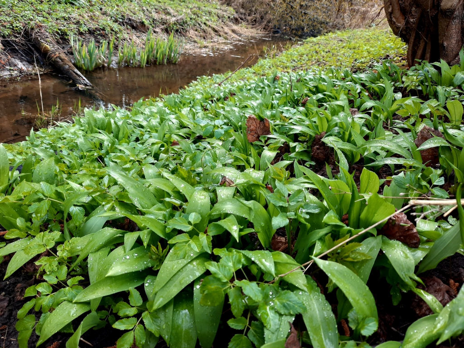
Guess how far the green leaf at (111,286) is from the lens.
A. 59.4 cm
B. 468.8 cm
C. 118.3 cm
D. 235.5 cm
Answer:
A. 59.4 cm
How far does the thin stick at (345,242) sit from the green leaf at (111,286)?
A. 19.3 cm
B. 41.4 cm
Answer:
B. 41.4 cm
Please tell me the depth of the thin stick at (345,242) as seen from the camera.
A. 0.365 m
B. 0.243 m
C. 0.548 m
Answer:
C. 0.548 m
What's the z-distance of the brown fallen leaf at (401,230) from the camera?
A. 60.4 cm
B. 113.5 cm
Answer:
A. 60.4 cm
